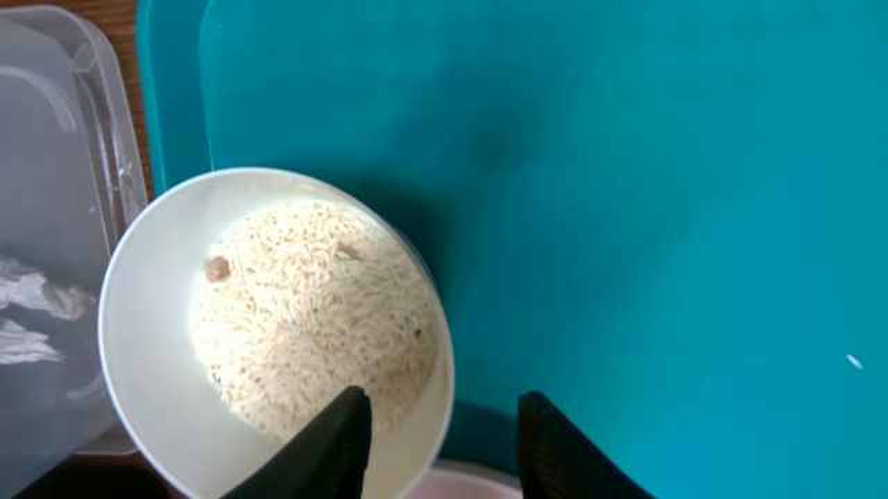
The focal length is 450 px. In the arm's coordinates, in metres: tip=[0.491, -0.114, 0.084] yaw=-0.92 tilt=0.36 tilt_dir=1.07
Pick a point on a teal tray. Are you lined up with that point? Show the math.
Teal tray: pixel (618, 153)
Spot straight below the gripper: (473, 310)
Offset right in the image ≈ 0.050 m
Offset up in the image ≈ 0.060 m
Image right, in the arm's axes = (cos(yaw), sin(yaw)) = (cos(-0.92), sin(-0.92)) = (0.606, -0.796)
Image up, in the arm's axes = (-sin(yaw), cos(yaw)) = (0.796, 0.606)
Move = offset right × image right + offset up × image up = 0.050 × (0.606, -0.796) + 0.060 × (0.796, 0.606) = (0.078, -0.003) m
New position = tip + move = (0.491, -0.114) + (0.078, -0.003) = (0.569, -0.117) m
Length of the move = √(0.078² + (-0.003)²) = 0.078 m
Lined up (within 0.02 m)? 0.078 ≥ 0.02, so no
